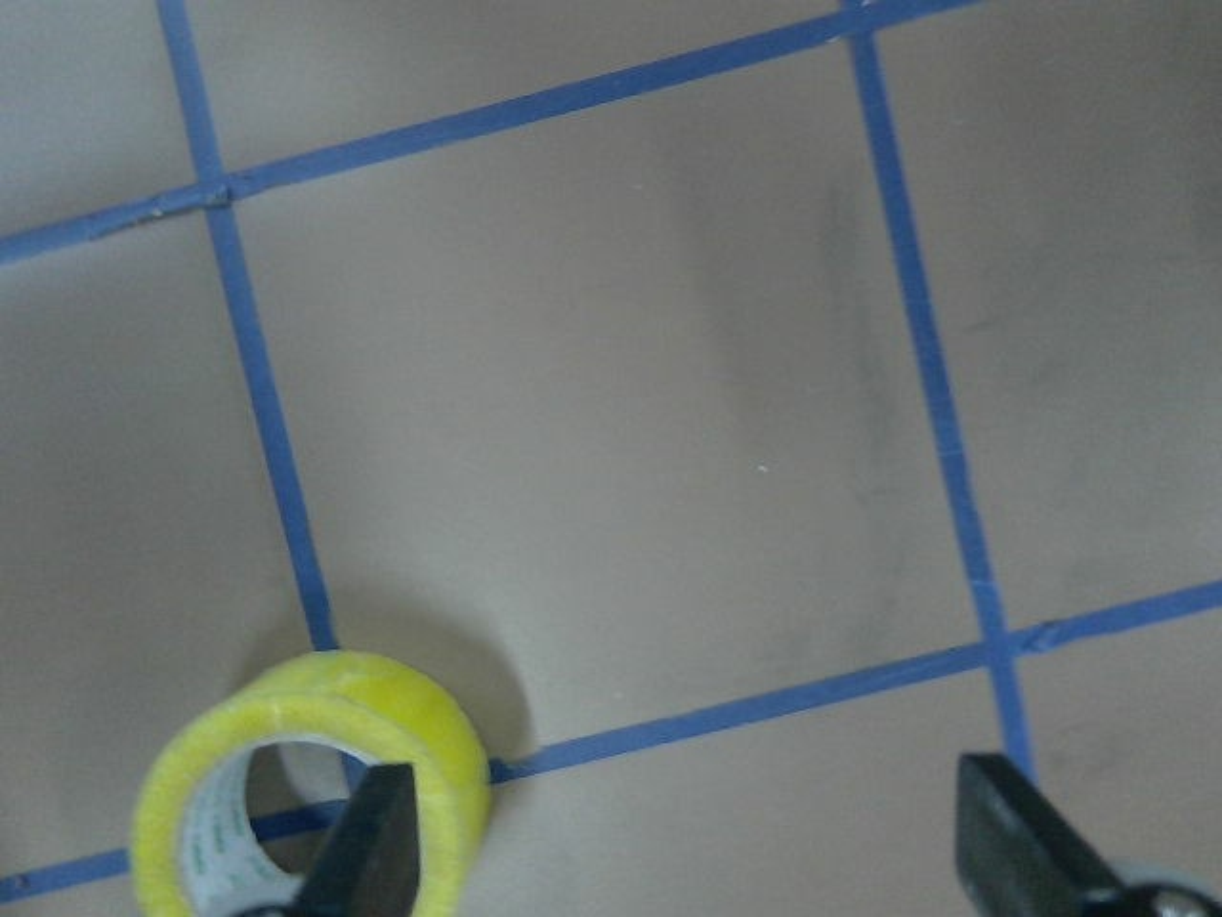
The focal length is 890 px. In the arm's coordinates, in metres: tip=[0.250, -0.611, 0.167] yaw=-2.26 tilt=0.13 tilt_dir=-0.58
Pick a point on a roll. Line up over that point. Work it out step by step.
Roll: pixel (316, 791)
Spot straight below the gripper: (655, 621)
Offset right in the image ≈ -0.132 m
Offset up in the image ≈ -0.065 m
Image right, in the arm's axes = (cos(yaw), sin(yaw)) = (cos(-2.26), sin(-2.26)) = (-0.636, -0.772)
Image up, in the arm's axes = (-sin(yaw), cos(yaw)) = (0.772, -0.636)
Move = offset right · image right + offset up · image up = -0.132 · (-0.636, -0.772) + (-0.065) · (0.772, -0.636) = (0.034, 0.143) m
Target = tip + move = (0.250, -0.611) + (0.034, 0.143) = (0.284, -0.468) m
Distance to move = √(0.034² + 0.143²) = 0.147 m
Lined up before moving (within 0.02 m)? 0.147 ≥ 0.02, so no
